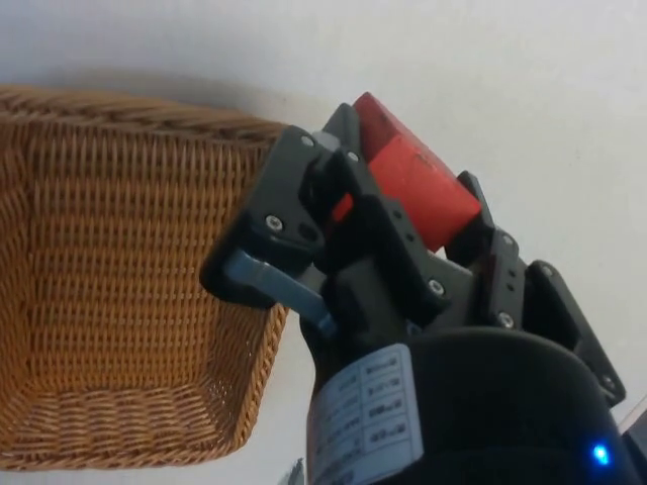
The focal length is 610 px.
Prompt: What's the camera's distance to the spot at (552, 201)? Report lengths in centimeters. Digits only.
Response: 47.7

Prompt: Along the viewing direction, how far away is the spot at (294, 462)? Report lengths in centimeters. Digits only.
Response: 63.4

Prompt: Checking: how far is the spot at (552, 201) from the spot at (296, 452)? Report lengths in centimeters. Digits only.
Response: 34.7

Prompt: Is the spot at (296, 452) set back farther from the camera than the spot at (205, 87)?
Response: yep

Prompt: How much distance separates the camera from the spot at (361, 62)? Report lengths in centimeters. Digits only.
Response: 36.2

Prompt: How far away from the viewer does the spot at (235, 388) sit? Report lengths in centimeters. Digits only.
Response: 45.9

Prompt: What is the distance between the camera and the spot at (233, 100)? Report lengths in centimeters. Digits only.
Response: 35.6

